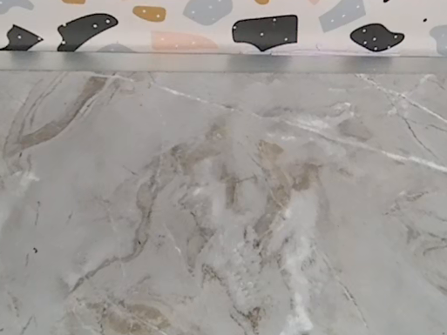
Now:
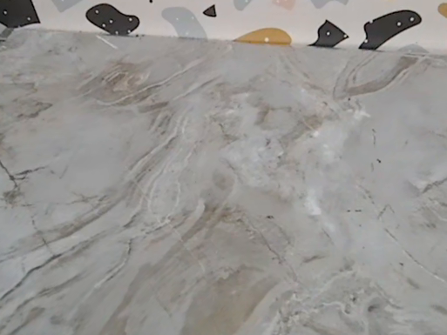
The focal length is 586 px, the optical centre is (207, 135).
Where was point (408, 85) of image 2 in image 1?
[88, 125]
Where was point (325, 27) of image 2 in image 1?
[14, 31]
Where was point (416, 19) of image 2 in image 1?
[113, 21]
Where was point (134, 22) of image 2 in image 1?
out of view
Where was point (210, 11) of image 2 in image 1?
out of view
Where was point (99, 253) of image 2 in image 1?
out of view
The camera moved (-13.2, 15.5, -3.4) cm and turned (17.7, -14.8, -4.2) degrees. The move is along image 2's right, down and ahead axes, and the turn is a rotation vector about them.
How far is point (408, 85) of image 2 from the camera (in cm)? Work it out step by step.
Same point in image 1: (88, 125)
Lens distortion: small
Corrected for the turn = (88, 125) rotated by (-17.7, 14.8, 4.2) degrees = (235, 307)
Parallax in y = 307 - 85 = 222 px
Pixels from centre = 307 - 135 = 172 px
Depth = (focal length × move down - pixels from centre × move ahead) / parallax = (586 × 15.5 - 172 × (-3.4)) / 222 = (9083 - (-584.8)) / 222 = 9667.8 / 222 = 43.5 cm
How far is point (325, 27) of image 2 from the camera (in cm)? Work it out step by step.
Same point in image 1: (14, 31)
Lens distortion: small, but non-square pixels can throw off triangulation
Depth ≈ 52.1 cm
